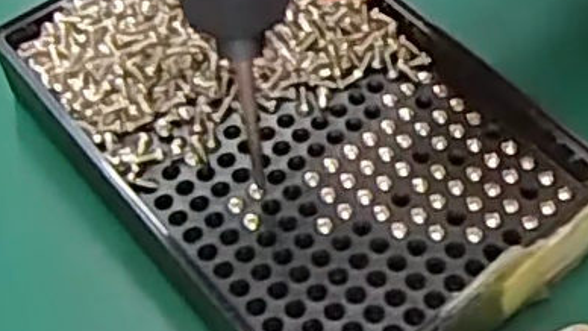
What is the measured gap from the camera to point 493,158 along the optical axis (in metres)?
0.213

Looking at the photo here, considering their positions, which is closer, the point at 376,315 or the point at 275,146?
the point at 376,315

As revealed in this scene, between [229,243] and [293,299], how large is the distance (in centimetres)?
2.1

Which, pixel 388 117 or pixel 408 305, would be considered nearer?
pixel 408 305

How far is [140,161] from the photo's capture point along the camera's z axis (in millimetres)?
220

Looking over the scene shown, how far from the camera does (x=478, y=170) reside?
211 mm

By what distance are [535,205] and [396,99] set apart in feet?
0.149

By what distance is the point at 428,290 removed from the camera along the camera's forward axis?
0.194 metres

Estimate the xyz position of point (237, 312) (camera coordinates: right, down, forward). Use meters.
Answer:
(-0.012, 0.032, 0.195)

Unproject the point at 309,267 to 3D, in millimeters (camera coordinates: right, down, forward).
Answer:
(4, 23, 199)

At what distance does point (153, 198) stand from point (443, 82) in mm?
78

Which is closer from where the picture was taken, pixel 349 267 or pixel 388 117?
pixel 349 267

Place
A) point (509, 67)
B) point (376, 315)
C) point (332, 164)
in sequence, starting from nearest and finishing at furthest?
point (376, 315) < point (332, 164) < point (509, 67)

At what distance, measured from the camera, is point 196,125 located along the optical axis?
8.81 inches

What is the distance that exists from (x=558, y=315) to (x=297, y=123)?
0.256ft

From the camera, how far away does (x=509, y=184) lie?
0.209 m

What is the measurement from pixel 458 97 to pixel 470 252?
4.5 cm

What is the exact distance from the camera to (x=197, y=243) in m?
0.205

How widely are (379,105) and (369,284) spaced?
2.01 inches

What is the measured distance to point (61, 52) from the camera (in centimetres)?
23.8

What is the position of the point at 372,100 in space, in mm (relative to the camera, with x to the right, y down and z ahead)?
(20, -16, 226)

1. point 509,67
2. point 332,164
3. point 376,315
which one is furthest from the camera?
point 509,67

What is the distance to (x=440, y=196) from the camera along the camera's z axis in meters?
0.208
